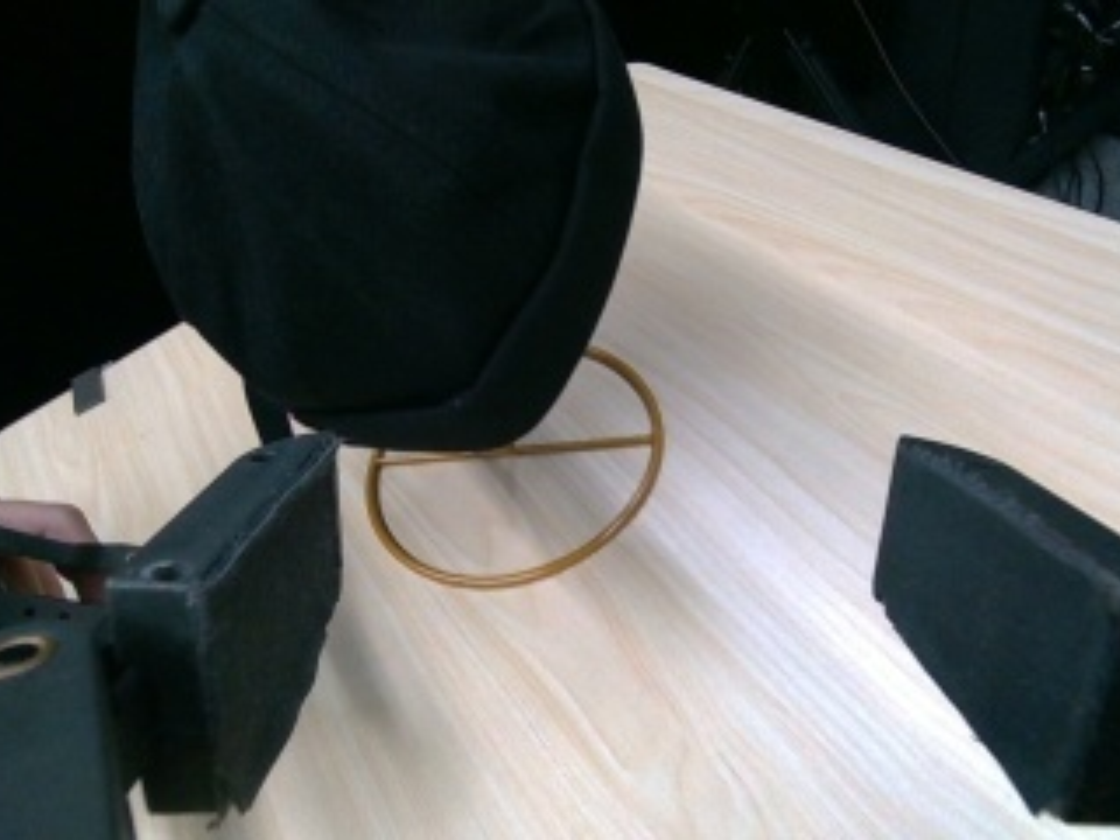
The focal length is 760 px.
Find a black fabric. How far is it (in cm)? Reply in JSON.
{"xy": [390, 148], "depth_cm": 19.1}
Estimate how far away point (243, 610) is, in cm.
7.0
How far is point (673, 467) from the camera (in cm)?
36.4
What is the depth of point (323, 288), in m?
0.208
